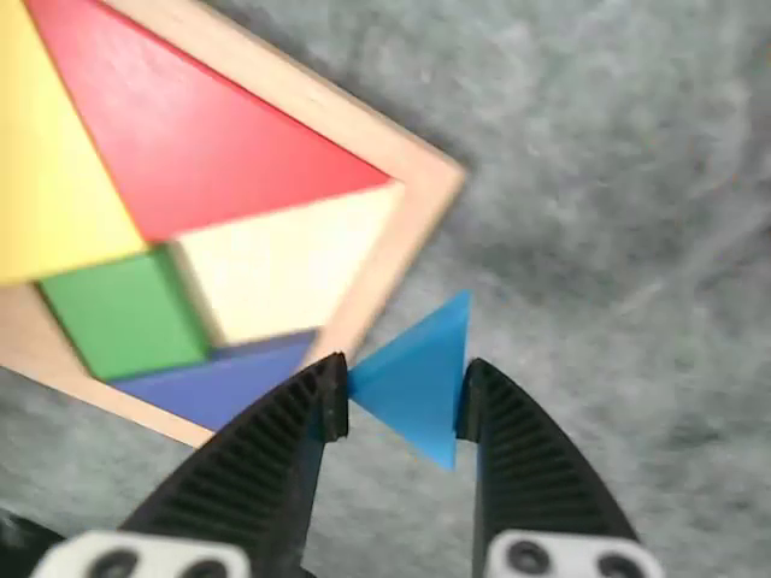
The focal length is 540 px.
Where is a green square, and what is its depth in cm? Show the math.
Position in the image: (122, 313)
Endpoints: (67, 337), (191, 301)
Size in pixels = sqrt((191 - 67)^2 + (337 - 301)^2) = 129 px
Actual size ≈ 3.8 cm
Distance from the camera = focal length * actual size / size in pixels = 540 * 3.8 / 129 = 15.9 cm
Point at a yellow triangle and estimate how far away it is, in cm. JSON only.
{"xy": [54, 181], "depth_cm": 13.6}
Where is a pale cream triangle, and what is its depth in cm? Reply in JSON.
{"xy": [290, 271], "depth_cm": 15.3}
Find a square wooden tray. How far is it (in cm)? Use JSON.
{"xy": [430, 194], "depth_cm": 13.5}
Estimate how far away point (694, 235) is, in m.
0.149
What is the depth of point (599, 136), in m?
0.137
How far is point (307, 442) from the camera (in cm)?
10.0
